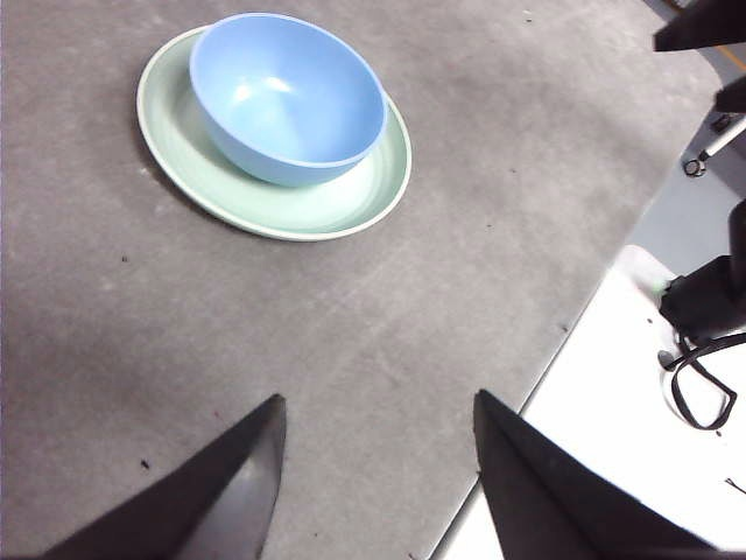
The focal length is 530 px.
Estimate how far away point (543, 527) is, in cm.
8.2
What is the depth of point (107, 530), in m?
0.072
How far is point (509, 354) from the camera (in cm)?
40.4
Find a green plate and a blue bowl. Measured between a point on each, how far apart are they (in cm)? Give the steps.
Green plate: at (340, 207), depth ≈ 40.4 cm
Blue bowl: at (294, 104), depth ≈ 43.0 cm
Offset in the image plane ≈ 9.5 cm
Depth offset = 43.0 - 40.4 = 2.6 cm
Distance = √(offset in the image plane² + depth offset²) = √(9.5² + 2.6²) = 9.8 cm
